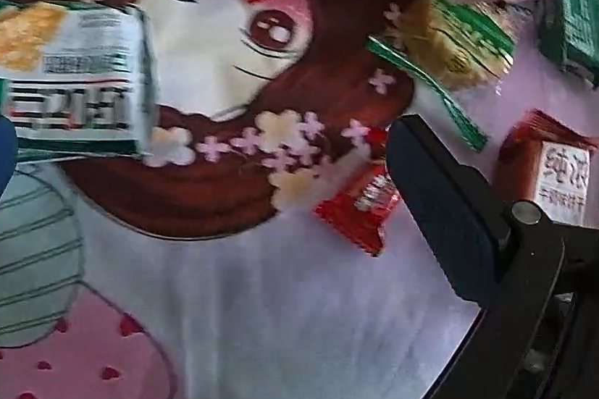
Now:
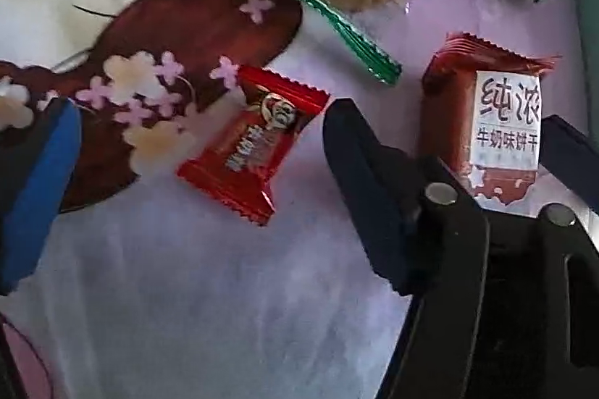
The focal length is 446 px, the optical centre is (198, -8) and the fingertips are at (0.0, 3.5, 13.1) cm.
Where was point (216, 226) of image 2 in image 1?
[337, 256]
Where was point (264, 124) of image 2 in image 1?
[386, 175]
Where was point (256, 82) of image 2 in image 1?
[381, 141]
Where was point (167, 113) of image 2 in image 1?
[307, 162]
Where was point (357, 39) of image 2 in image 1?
[457, 113]
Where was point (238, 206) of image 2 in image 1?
[358, 239]
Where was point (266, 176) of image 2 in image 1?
[383, 216]
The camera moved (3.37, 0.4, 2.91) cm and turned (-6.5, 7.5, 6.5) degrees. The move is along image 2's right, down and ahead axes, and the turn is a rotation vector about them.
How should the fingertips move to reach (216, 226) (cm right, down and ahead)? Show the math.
Same point in image 1: (337, 256)
Lens distortion: too large to triangulate
Estimated depth ≈ 11.5 cm
Right of the camera ≈ 0.5 cm
Down from the camera ≈ 6.7 cm
Offset = (right, down, depth) - fingertips = (0.5, 6.7, 11.5) - (0.0, 3.5, 13.1) = (0.5, 3.2, -1.6) cm
Is that point where the fingertips would close? no
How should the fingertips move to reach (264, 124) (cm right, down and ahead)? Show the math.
Same point in image 1: (386, 175)
Lens distortion: too large to triangulate
Estimated depth ≈ 11.6 cm
Right of the camera ≈ 1.8 cm
Down from the camera ≈ 3.6 cm
Offset = (right, down, depth) - fingertips = (1.8, 3.6, 11.6) - (0.0, 3.5, 13.1) = (1.8, 0.1, -1.5) cm
Is that point where the fingertips would close? yes
